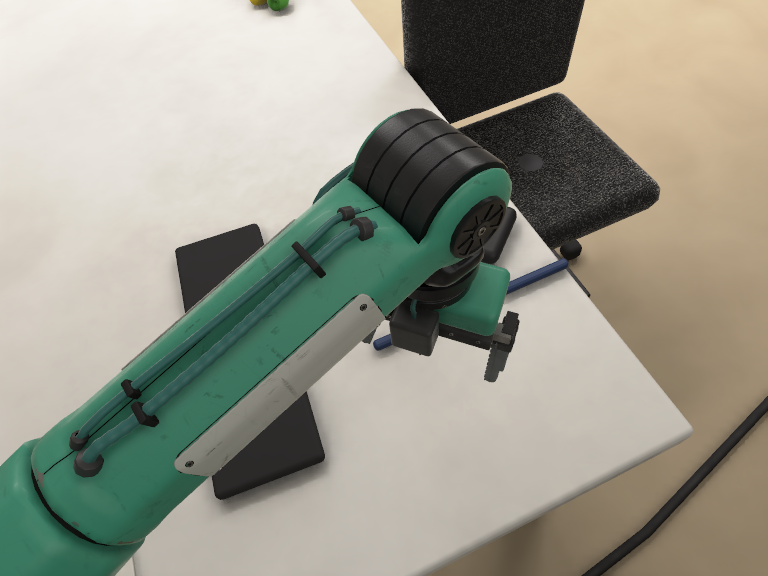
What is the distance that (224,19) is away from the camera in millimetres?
1315

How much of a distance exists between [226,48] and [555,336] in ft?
3.374

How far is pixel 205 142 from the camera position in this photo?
1.066 metres

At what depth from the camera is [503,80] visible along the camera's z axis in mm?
1264

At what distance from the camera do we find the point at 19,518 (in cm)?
23.8

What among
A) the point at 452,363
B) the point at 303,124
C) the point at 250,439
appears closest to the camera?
the point at 250,439

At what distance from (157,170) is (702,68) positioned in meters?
2.289

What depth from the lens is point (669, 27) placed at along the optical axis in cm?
238.7

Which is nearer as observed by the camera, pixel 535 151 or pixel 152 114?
pixel 152 114

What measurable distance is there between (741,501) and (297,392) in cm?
149.0

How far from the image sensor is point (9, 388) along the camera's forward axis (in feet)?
2.607

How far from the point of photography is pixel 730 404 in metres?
1.442

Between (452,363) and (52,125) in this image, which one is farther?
(52,125)

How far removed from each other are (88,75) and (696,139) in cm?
206.7

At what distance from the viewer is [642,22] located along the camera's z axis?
2424 millimetres

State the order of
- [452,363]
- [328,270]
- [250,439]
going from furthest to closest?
[452,363], [250,439], [328,270]

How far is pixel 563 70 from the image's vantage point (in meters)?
1.324

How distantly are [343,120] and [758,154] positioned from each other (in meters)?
1.726

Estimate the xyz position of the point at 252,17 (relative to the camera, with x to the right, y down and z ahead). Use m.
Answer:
(-0.335, -0.689, 1.309)

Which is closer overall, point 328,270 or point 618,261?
point 328,270

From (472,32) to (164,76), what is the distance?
0.714 meters

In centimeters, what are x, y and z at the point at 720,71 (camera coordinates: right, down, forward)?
(143.7, -92.4, 219.5)

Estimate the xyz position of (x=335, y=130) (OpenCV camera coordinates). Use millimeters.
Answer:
(-99, -323, 1054)
